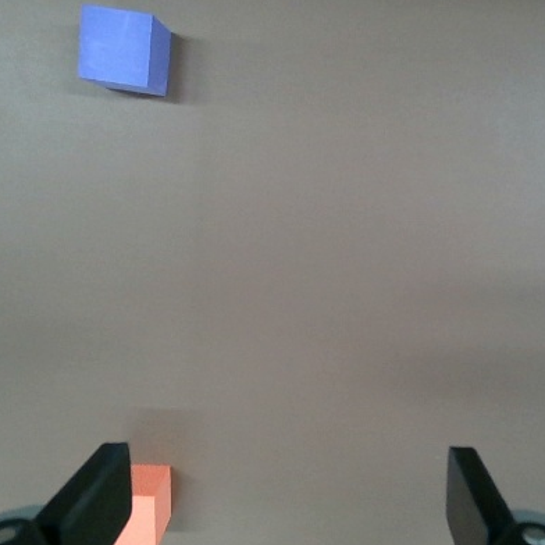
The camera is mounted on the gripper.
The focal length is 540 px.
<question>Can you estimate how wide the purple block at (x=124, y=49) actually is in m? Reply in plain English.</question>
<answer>Just about 0.077 m.</answer>
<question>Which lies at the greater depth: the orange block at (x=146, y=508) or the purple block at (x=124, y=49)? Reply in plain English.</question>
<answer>My answer is the orange block.</answer>
